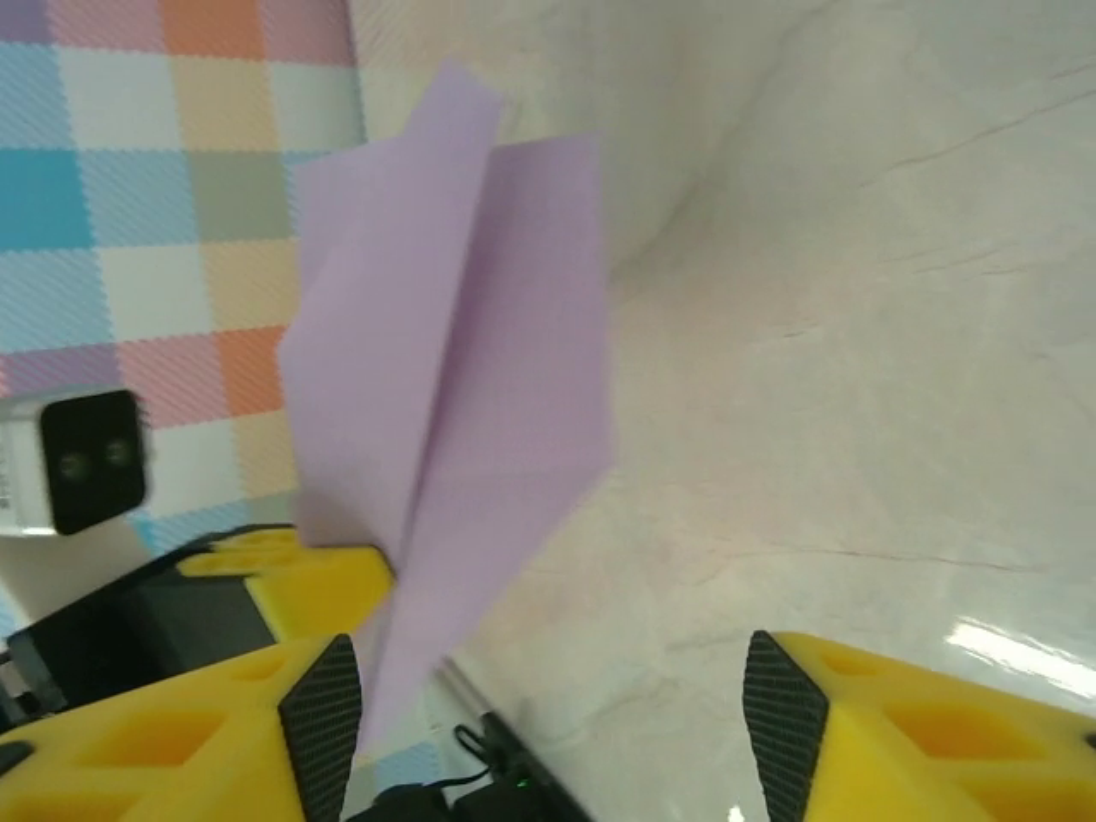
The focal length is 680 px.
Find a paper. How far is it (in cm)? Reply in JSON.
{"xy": [447, 358], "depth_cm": 19.3}
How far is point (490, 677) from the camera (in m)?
0.597
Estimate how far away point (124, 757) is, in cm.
6.7
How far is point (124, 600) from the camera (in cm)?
19.7
